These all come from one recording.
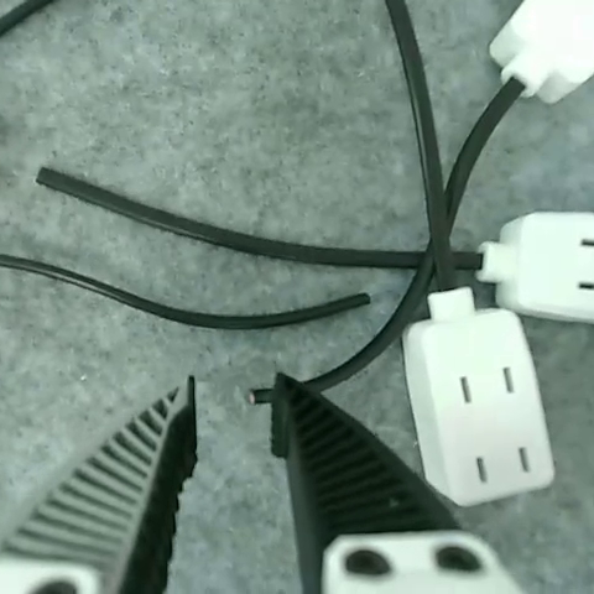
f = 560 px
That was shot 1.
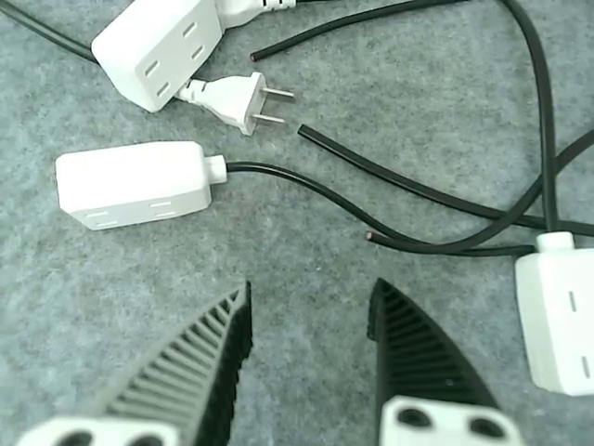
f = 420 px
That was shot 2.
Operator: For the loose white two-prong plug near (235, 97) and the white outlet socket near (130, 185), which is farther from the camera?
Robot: The loose white two-prong plug.
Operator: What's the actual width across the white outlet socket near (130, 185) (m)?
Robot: About 0.030 m.
